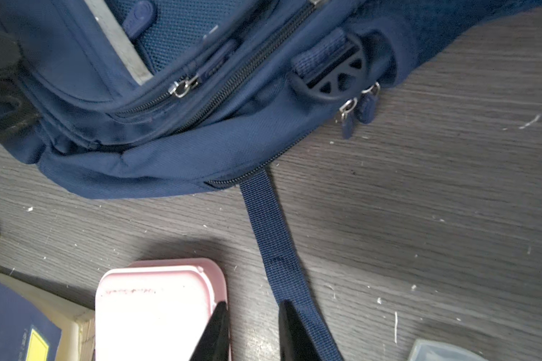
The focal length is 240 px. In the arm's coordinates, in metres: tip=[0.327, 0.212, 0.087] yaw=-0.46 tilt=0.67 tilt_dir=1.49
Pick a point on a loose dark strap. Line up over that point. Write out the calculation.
Loose dark strap: at (276, 256)
Where the gripper would land: (291, 273)
Gap right in the picture ≈ -0.009 m
Gap up in the picture ≈ 0.010 m
Picture right, in the arm's axes = (cos(yaw), sin(yaw)) = (cos(-0.46), sin(-0.46)) = (0.896, -0.444)
Picture up, in the arm's axes = (-sin(yaw), cos(yaw)) = (0.444, 0.896)
Move = gap right × picture right + gap up × picture up = -0.009 × (0.896, -0.444) + 0.010 × (0.444, 0.896) = (-0.004, 0.013) m
Target = tip + move = (0.327, 0.212) + (-0.004, 0.013) = (0.323, 0.225) m
Distance to move = √((-0.004)² + 0.013²) = 0.014 m
Lined up before moving (within 0.02 m)? 0.014 < 0.02, so yes
